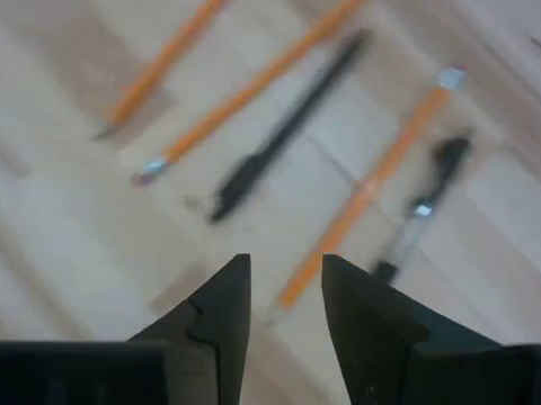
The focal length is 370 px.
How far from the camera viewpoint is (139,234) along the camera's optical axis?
0.199m

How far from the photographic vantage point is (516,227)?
21.9 cm

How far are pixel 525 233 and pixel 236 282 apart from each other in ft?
0.680

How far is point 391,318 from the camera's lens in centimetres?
6.8

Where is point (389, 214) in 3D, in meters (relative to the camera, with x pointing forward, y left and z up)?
(0.213, -0.068, -0.007)

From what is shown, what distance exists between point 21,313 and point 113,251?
58mm

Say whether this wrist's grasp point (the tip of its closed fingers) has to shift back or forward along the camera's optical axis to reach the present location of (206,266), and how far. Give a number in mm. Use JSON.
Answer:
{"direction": "forward", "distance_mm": 91}

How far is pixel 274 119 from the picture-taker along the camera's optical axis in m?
0.213

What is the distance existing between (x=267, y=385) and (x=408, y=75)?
0.195m

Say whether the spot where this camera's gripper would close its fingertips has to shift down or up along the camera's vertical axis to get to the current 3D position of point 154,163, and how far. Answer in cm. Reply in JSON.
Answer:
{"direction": "up", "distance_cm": 4.1}

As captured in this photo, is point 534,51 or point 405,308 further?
point 534,51

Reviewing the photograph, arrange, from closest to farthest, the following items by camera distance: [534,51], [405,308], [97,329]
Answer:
[405,308] < [97,329] < [534,51]

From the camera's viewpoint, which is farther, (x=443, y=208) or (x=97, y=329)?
(x=443, y=208)

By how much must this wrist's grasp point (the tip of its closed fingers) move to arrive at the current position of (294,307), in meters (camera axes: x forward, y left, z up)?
(0.092, -0.008, -0.039)

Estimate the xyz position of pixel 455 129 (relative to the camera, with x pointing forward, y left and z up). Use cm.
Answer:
(22.3, -11.0, 4.3)

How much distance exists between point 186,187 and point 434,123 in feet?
0.493

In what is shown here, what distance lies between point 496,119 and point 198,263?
195mm

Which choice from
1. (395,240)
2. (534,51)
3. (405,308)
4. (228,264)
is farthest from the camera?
(534,51)

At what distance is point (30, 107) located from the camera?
0.201 metres

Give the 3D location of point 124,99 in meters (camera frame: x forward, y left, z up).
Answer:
(0.203, 0.082, 0.058)

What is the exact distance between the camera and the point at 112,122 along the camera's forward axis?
204 millimetres

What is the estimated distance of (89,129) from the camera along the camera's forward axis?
203 millimetres

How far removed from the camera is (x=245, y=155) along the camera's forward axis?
0.686ft

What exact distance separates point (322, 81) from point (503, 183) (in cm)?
12.2

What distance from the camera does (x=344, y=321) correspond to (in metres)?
0.088

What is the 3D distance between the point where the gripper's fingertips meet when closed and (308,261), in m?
0.098
